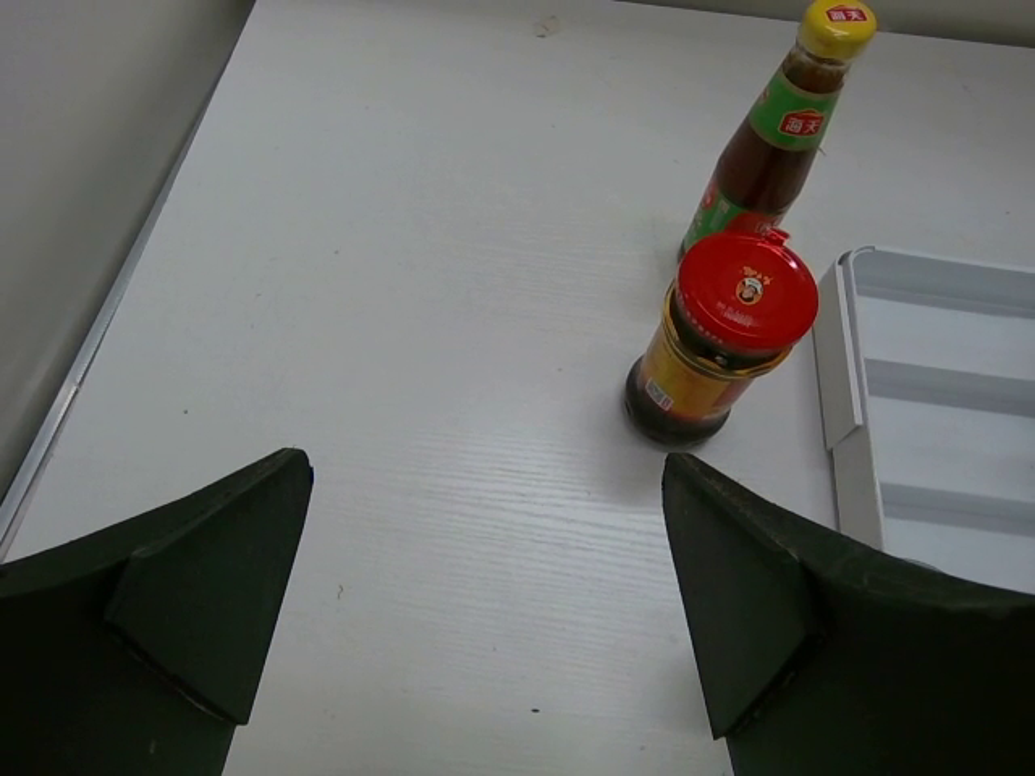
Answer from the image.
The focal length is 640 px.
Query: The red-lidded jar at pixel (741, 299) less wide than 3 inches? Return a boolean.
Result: True
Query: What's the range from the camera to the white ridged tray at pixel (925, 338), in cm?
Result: It's 43.7 centimeters away.
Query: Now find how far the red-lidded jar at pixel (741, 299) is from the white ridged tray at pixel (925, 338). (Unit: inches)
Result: I'd say 9.4 inches.
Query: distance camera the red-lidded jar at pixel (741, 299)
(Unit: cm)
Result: Maybe 28.7 centimeters.
